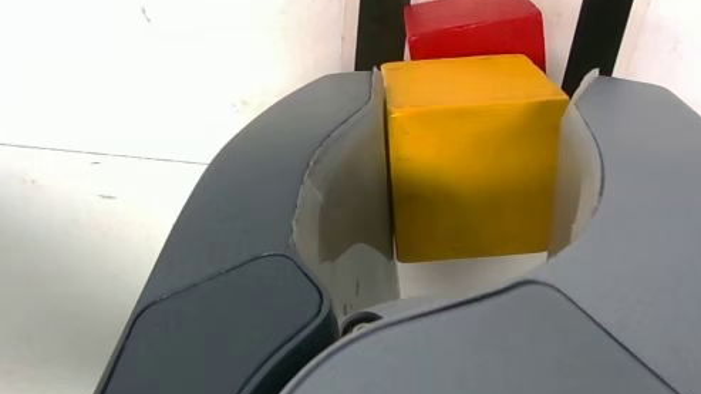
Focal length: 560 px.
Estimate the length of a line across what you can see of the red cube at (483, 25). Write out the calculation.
Real span ≈ 4.5 cm
Endpoints: (406, 18), (543, 31)
Span in pixels = √((543 − 406)² + (31 − 18)²) = 138 px
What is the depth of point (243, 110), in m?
0.22
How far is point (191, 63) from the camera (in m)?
0.21
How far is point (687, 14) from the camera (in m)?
0.20
